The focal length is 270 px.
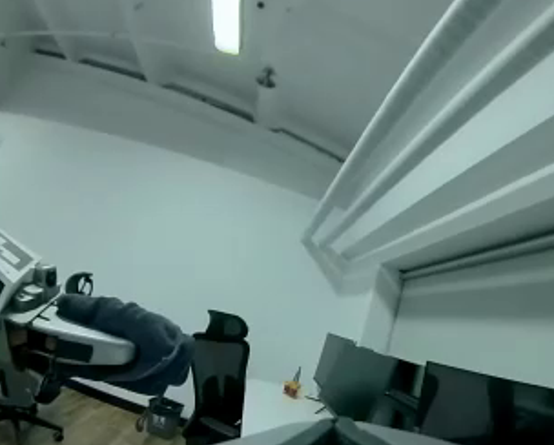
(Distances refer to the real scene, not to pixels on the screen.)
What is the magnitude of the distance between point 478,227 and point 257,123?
2.599 metres

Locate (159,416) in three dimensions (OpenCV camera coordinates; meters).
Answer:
(-0.989, 1.425, 1.794)

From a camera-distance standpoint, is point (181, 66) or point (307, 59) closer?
point (307, 59)

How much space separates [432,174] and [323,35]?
146.1cm

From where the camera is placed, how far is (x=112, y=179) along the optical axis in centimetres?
255.7

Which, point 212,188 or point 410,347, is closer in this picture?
point 410,347

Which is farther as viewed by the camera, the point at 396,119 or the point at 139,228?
the point at 139,228

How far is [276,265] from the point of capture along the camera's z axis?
249.7 cm

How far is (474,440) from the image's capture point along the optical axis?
0.351m

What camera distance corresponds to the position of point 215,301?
7.496 ft

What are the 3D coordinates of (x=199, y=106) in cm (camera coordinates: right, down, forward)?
(-84.1, -123.7, 299.4)

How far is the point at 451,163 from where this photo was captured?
112.2cm

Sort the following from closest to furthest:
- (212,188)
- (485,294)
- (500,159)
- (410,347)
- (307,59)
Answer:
(500,159) < (485,294) < (410,347) < (307,59) < (212,188)

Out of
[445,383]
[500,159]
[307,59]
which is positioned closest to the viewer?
[445,383]

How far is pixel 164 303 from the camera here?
2.214 meters

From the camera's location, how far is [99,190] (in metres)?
2.492

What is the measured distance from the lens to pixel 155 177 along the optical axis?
263.1cm

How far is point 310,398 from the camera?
59.68 inches

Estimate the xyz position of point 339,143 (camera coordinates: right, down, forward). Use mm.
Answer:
(662, -889, 3009)

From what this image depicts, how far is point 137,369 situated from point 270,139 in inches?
116.20

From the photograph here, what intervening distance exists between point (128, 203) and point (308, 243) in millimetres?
1696

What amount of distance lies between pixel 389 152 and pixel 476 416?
2.226 meters

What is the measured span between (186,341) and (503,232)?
3.810ft
